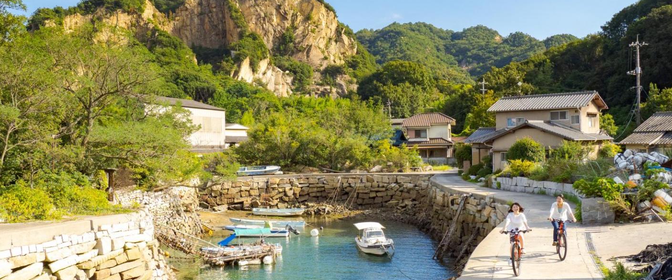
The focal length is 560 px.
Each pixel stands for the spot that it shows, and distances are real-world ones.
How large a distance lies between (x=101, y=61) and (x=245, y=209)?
19410mm

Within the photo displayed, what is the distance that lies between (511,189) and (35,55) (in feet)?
68.9

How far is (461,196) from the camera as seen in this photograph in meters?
26.0

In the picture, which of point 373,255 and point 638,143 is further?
point 638,143

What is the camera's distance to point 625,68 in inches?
2278

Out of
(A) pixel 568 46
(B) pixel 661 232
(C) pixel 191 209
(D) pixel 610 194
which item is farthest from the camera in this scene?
(A) pixel 568 46

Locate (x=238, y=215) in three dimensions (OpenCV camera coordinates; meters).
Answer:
(-6.16, 4.78, 35.01)

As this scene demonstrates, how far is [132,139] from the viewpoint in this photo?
1854 cm

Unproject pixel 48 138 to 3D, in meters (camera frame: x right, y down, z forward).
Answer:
(-8.61, -0.05, 16.73)

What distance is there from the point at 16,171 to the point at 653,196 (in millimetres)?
18607

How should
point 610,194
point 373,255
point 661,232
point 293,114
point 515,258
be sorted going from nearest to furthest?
point 515,258
point 661,232
point 610,194
point 373,255
point 293,114

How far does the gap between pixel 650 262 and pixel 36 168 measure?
16.4m

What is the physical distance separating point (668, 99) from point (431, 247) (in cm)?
3080

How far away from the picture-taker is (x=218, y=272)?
19836 millimetres

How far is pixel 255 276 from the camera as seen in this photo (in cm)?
1930

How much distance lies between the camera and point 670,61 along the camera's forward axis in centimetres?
5292

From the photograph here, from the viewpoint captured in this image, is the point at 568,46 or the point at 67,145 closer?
the point at 67,145

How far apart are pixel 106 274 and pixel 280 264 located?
8.66 metres

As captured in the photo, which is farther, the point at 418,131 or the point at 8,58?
the point at 418,131

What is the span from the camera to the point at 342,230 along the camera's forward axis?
30041 mm

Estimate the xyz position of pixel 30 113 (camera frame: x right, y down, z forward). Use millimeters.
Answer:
(-9183, -797, 16828)

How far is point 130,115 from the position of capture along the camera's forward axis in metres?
23.1

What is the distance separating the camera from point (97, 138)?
1813cm
